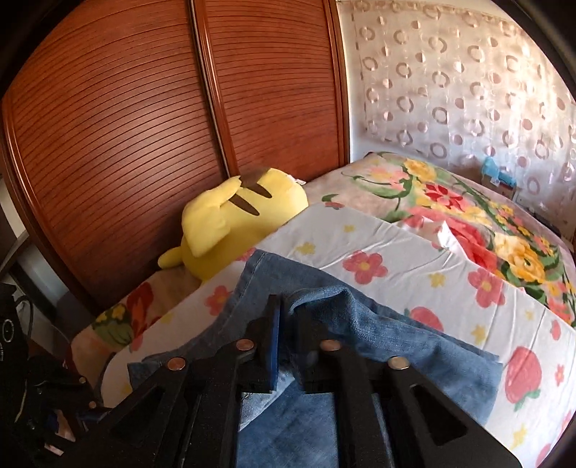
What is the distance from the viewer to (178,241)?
692 mm

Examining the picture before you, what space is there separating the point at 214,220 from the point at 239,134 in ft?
1.142

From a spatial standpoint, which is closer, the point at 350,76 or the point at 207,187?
the point at 207,187

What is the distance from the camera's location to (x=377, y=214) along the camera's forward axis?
720mm

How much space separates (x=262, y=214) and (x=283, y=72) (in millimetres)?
575

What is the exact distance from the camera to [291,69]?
65.3 centimetres

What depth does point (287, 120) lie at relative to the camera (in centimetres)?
76.4

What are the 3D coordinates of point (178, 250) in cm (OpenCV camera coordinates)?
(-33.9, 0.9, 64.9)

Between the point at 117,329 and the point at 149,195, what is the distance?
41.5cm

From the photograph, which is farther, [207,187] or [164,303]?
[207,187]

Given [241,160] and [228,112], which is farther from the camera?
[241,160]

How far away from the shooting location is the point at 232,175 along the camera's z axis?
70.1 cm

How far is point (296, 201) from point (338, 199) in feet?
0.894

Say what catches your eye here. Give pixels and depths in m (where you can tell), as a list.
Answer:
- flowered blanket (468, 209): 0.734 m
- wooden wardrobe doors (144, 126): 0.457 m
- pants (360, 324)

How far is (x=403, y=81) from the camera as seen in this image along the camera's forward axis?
46.87 inches

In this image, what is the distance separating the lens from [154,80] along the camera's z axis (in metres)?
0.403

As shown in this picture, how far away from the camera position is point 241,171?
0.728 m

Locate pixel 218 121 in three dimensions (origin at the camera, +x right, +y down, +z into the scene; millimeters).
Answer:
(-205, -382, 583)
